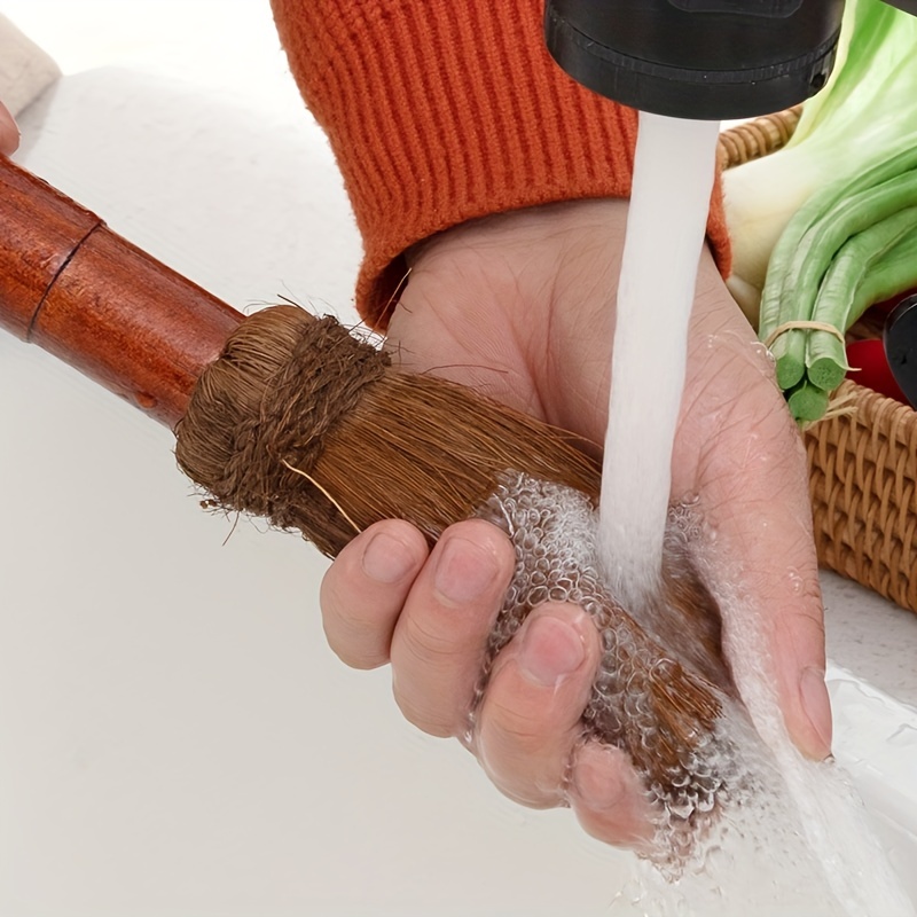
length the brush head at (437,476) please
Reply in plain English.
Along its longest axis, the brush head at (437,476) measures 11.8cm.
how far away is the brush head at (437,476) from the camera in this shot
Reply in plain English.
The image puts the brush head at (437,476) at a depth of 37.7cm.
